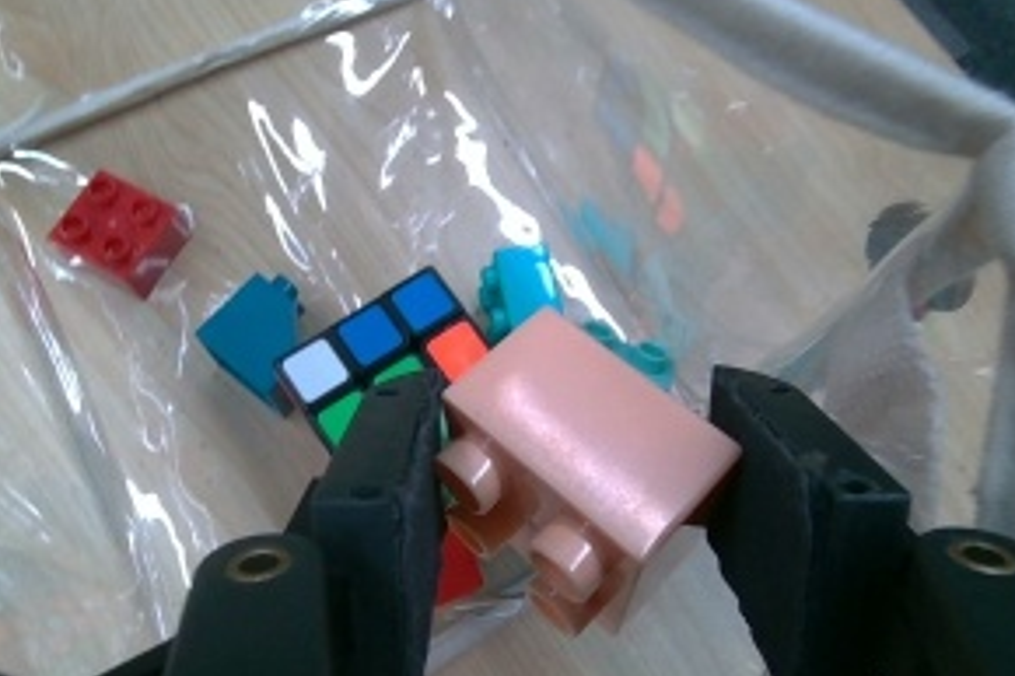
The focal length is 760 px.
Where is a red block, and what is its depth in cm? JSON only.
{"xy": [120, 229], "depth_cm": 26.1}
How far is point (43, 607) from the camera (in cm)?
24.1
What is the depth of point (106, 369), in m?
0.265
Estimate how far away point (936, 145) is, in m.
0.086
